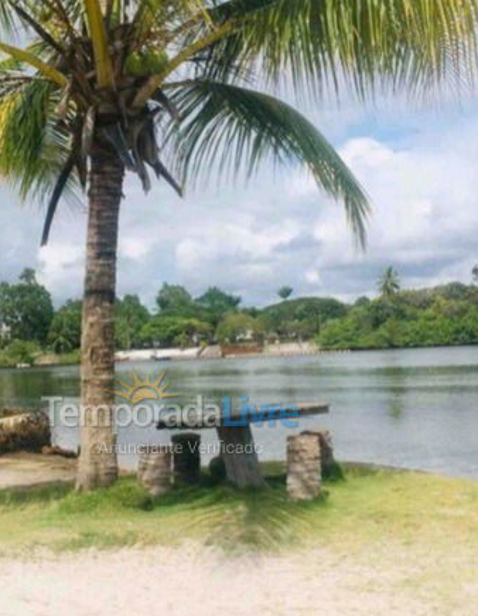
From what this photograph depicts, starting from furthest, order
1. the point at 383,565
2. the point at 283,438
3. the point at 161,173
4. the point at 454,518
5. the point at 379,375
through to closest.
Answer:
the point at 379,375, the point at 283,438, the point at 161,173, the point at 454,518, the point at 383,565

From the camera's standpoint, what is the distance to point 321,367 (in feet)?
233

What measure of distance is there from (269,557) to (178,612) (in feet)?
3.88

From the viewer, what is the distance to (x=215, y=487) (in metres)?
7.40

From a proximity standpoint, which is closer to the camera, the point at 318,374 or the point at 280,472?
the point at 280,472

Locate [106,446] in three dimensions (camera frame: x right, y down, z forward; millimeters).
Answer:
(-1139, 1196, 7082)

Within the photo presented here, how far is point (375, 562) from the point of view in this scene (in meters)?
5.15

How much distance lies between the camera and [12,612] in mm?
4230

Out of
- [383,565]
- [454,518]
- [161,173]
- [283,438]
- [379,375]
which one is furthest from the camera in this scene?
[379,375]

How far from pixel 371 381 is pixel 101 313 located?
39.0 m

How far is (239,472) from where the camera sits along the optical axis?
741 centimetres

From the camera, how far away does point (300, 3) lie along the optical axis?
609 cm

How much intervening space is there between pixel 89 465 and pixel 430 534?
2.90 meters

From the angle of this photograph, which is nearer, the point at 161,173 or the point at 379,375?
the point at 161,173

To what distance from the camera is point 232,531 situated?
232 inches

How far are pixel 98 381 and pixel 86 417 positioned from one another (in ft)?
1.07

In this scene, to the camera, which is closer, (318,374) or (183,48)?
(183,48)

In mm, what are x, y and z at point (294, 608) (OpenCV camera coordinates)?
(289, 1556, 4296)

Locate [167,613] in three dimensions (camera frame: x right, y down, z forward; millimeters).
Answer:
(-367, 1575, 4224)

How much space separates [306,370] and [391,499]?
197 ft

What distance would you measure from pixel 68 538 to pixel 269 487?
226 centimetres

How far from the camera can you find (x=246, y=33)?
6418mm

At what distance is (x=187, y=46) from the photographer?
23.5 ft
